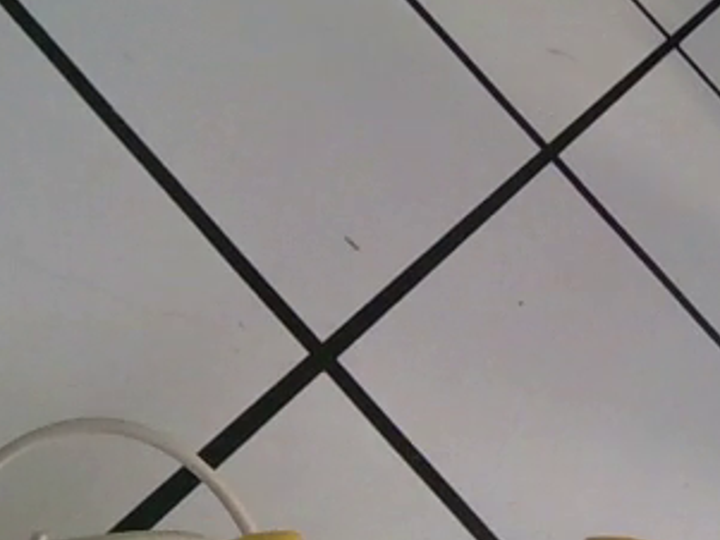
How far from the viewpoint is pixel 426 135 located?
22.4cm

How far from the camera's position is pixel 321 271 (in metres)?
0.188

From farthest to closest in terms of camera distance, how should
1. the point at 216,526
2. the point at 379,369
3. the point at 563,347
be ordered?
the point at 563,347 > the point at 379,369 > the point at 216,526

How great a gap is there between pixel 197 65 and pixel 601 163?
117mm

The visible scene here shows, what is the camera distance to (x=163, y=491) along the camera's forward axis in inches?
5.93

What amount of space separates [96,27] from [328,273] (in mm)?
67

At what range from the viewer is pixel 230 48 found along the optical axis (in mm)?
205

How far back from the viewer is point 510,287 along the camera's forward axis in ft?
0.698

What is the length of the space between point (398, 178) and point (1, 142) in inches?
3.31

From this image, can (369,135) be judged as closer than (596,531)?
No

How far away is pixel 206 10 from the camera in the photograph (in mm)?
207

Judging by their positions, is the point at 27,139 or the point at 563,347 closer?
the point at 27,139

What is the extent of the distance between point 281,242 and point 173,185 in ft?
0.076

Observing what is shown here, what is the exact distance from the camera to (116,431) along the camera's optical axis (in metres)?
0.150

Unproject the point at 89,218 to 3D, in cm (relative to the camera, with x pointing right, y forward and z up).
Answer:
(-4.7, 16.7, 0.9)

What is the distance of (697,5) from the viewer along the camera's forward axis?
0.338 metres

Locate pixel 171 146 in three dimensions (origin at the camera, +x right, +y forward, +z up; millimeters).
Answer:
(-36, 184, 24)
